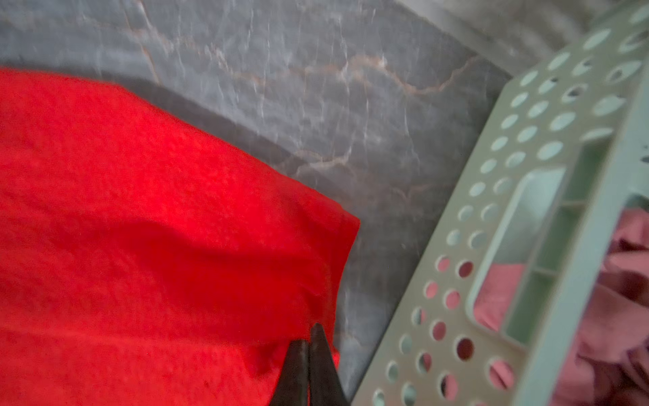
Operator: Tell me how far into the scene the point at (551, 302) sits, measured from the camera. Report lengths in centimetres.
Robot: about 7.4 cm
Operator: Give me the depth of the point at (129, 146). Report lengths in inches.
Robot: about 4.6 in
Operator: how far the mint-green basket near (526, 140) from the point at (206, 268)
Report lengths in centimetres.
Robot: about 17.6 cm
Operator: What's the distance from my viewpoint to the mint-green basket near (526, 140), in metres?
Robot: about 0.116 m
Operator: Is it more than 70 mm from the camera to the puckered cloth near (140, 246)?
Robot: yes
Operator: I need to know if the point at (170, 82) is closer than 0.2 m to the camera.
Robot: yes
